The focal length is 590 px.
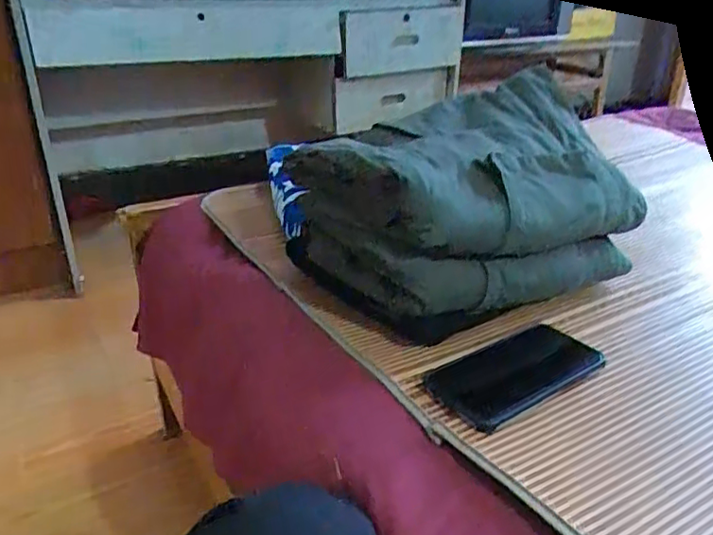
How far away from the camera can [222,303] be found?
71.3 cm

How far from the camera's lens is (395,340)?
56.0cm

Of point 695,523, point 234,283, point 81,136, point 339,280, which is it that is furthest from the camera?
point 81,136

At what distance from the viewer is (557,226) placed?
537 millimetres

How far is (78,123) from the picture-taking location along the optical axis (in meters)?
1.738

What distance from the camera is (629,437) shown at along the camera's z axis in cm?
45.4

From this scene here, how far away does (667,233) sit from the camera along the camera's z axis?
0.794 meters

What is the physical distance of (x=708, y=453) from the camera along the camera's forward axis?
0.448 metres

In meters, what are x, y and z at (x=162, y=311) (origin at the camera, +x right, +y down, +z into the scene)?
(-0.248, 0.056, 0.748)

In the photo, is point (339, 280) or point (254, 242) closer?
point (339, 280)

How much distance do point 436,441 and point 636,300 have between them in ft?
1.035

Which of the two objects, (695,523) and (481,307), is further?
(481,307)

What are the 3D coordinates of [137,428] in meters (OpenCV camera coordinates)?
(-0.393, 0.290, 1.053)

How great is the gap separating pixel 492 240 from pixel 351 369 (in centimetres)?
17.6

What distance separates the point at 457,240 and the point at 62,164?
77.76 inches

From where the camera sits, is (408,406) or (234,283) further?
(234,283)

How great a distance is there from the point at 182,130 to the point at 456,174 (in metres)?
1.461

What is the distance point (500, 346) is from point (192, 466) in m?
0.648

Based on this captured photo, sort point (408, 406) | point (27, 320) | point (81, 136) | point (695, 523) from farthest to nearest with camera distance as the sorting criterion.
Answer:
point (81, 136)
point (27, 320)
point (408, 406)
point (695, 523)

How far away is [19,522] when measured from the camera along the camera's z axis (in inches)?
36.03

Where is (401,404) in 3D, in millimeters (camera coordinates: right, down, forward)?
(37, 113, 483)

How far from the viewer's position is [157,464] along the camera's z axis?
3.210 ft

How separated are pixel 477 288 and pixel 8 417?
1157mm
